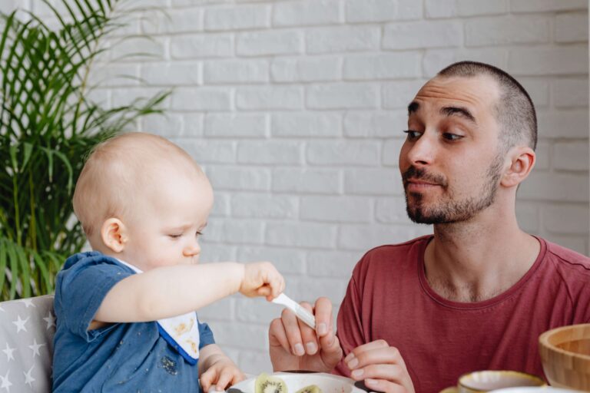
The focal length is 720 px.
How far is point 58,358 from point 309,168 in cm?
160

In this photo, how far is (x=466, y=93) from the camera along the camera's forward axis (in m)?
1.41

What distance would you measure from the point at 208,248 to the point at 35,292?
2.09 ft

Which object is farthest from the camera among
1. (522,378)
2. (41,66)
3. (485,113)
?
(41,66)

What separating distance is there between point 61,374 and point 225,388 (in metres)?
0.24

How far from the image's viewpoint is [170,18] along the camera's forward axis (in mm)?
2758

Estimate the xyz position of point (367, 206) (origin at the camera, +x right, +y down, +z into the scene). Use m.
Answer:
(0.25, 0.03, 2.45)

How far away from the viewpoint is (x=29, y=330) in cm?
107

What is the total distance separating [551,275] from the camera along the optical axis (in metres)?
1.33

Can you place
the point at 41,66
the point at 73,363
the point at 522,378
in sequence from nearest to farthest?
the point at 522,378 < the point at 73,363 < the point at 41,66

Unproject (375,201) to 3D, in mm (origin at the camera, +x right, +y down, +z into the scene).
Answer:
(274, 17, 2443)

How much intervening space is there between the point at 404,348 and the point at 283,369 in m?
0.27

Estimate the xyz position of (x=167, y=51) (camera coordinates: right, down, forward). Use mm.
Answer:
(-496, -562, 2775)

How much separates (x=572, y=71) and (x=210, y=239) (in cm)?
140

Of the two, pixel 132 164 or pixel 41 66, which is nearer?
pixel 132 164

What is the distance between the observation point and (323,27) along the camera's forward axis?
2.52 metres

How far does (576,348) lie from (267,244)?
6.22 feet

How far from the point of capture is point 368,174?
8.04 feet

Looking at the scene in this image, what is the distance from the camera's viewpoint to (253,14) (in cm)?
263

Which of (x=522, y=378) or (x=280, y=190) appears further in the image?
(x=280, y=190)

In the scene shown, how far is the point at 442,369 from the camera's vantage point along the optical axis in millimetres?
1363

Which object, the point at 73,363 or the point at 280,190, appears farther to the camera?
the point at 280,190

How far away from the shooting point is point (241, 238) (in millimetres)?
2676
